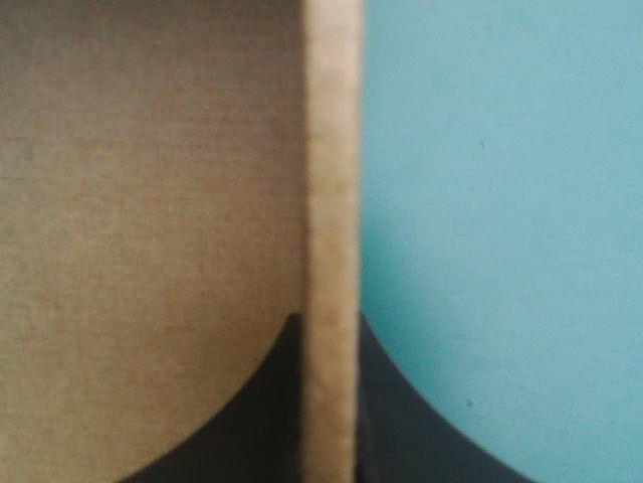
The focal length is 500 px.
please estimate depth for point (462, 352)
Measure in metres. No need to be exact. Estimated at 0.32 m.
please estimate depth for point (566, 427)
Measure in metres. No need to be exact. Estimated at 0.31 m.
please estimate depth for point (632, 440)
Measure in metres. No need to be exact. Estimated at 0.30 m.
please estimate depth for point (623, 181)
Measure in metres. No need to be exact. Estimated at 0.32 m.
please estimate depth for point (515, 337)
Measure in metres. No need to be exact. Estimated at 0.32 m.
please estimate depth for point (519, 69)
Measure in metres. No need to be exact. Estimated at 0.34 m.
